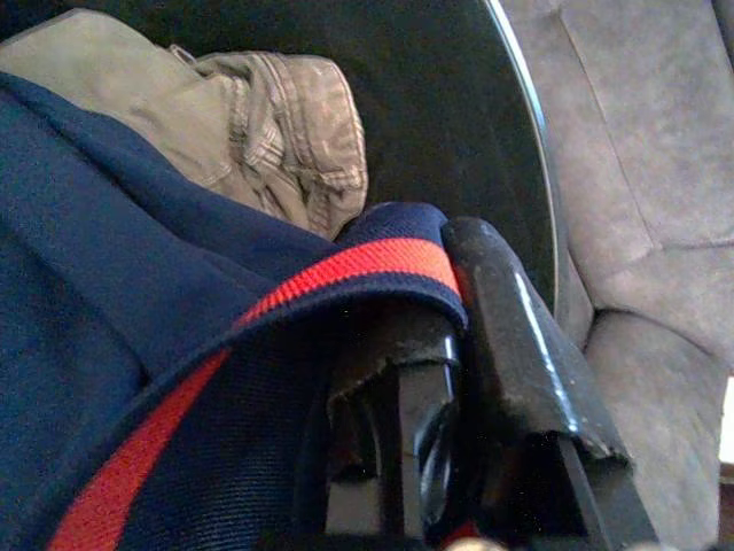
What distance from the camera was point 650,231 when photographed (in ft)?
2.464

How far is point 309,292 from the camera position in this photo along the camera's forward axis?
6.1cm

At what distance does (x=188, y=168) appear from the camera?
8.54 inches

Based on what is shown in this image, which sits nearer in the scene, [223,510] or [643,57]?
[223,510]

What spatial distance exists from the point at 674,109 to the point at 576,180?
160mm

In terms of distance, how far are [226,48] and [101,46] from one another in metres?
0.062

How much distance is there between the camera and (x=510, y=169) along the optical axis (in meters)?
0.236

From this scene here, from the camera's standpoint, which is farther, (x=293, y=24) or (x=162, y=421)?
(x=293, y=24)

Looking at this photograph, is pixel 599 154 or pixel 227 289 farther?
pixel 599 154

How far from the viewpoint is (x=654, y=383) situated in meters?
0.738

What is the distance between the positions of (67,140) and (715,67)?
2.661 feet

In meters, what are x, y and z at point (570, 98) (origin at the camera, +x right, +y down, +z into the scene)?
(0.306, -0.257, 0.695)

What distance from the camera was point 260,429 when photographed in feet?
0.238

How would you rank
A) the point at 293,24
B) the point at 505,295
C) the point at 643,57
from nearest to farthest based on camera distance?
the point at 505,295 → the point at 293,24 → the point at 643,57

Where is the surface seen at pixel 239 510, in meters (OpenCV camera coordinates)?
(-0.019, 0.036, 0.069)

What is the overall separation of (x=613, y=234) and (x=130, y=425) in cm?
83.4

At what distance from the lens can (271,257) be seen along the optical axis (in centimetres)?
11.5

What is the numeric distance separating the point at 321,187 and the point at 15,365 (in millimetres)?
193

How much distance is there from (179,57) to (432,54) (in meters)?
0.130

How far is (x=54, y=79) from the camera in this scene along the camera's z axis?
19.4 centimetres

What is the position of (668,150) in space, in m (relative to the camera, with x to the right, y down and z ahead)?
(0.450, -0.177, 0.691)

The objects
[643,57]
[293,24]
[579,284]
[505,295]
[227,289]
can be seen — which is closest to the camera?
[505,295]

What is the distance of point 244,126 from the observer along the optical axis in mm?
239
